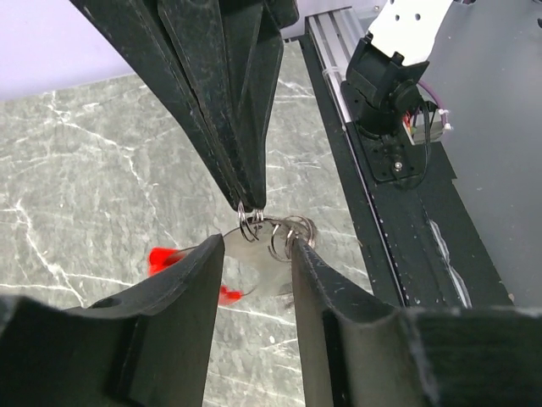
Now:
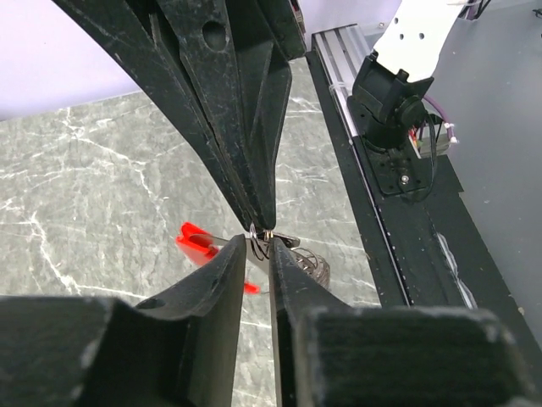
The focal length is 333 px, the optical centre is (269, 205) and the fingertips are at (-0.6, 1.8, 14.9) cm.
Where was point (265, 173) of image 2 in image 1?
[254, 149]
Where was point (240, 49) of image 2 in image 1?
[227, 13]
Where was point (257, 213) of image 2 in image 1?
[246, 190]
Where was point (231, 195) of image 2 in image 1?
[218, 171]
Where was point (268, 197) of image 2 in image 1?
[257, 174]
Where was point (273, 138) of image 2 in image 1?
[264, 112]
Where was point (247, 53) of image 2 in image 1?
[235, 17]
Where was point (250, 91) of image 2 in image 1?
[237, 59]
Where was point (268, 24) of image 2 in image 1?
out of view
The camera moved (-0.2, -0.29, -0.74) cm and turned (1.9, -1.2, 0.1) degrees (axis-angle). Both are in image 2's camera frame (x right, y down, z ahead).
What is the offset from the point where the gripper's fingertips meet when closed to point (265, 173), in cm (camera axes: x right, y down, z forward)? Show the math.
Match in image 1: (254, 149)
Lens distortion: small, but there's too little parallax to triangulate reliably
Depth ≈ 14.0 cm
Right of the camera = (x - centre x) × depth / focal length = (265 - 269) × 14.0 / 333 = -0.2 cm
Down from the camera = (y - centre y) × depth / focal length = (173 - 205) × 14.0 / 333 = -1.3 cm
Offset = (right, down, depth) - fingertips = (-0.2, -1.3, 14.0) - (-0.6, 1.8, 14.9) = (0.4, -3.1, -0.9) cm
Between the fingers? no
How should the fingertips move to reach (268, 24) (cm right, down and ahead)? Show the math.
Match in image 1: out of view, so can't triangulate
Depth ≈ 13.4 cm
Right of the camera = (x - centre x) × depth / focal length = (268 - 269) × 13.4 / 333 = 0.0 cm
Down from the camera = (y - centre y) × depth / focal length = (24 - 205) × 13.4 / 333 = -7.3 cm
Offset = (right, down, depth) - fingertips = (0.0, -7.3, 13.4) - (-0.6, 1.8, 14.9) = (0.6, -9.1, -1.5) cm
Between the fingers? no
